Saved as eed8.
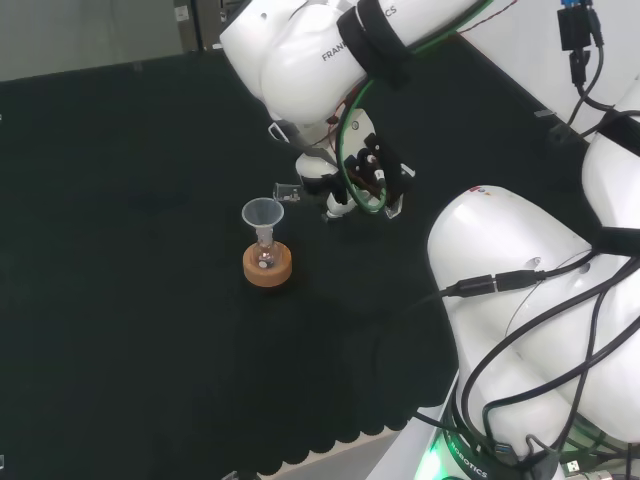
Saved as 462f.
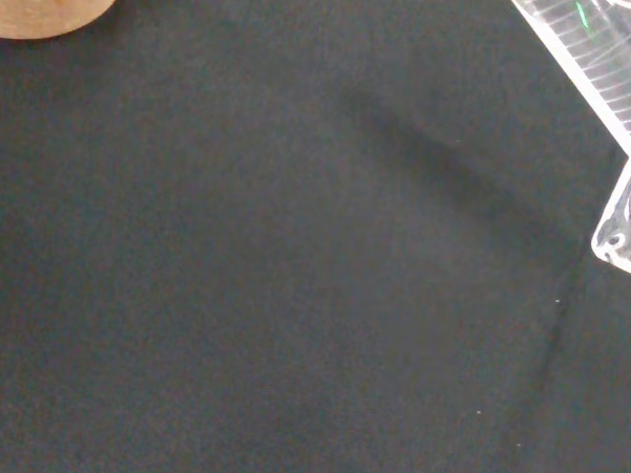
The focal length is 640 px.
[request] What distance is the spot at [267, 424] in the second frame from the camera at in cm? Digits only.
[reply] 21.1
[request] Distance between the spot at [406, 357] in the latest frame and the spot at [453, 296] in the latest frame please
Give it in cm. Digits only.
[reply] 3.2
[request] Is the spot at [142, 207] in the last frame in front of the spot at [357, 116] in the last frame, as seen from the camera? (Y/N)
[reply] Y
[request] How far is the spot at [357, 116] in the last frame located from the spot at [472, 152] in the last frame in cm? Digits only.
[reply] 5.4
